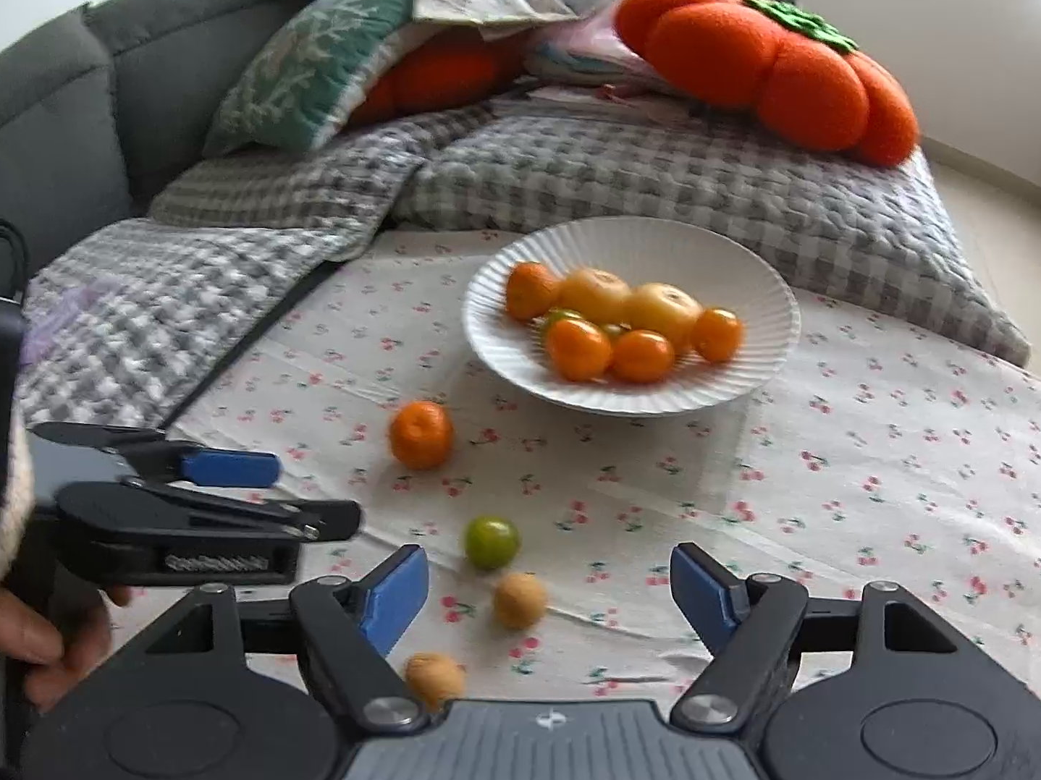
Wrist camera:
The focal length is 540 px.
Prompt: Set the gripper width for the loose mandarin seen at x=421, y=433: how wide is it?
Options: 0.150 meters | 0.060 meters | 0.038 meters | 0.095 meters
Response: 0.038 meters

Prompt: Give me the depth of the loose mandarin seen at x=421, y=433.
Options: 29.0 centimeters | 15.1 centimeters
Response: 29.0 centimeters

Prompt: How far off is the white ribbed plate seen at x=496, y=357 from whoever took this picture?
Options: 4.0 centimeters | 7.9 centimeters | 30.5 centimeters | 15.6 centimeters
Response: 30.5 centimeters

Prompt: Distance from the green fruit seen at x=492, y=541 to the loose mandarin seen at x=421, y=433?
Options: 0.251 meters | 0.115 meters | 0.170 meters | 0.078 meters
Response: 0.078 meters

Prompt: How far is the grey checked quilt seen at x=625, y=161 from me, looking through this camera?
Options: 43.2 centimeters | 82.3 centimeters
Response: 43.2 centimeters

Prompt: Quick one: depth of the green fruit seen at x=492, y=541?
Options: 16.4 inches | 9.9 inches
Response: 9.9 inches

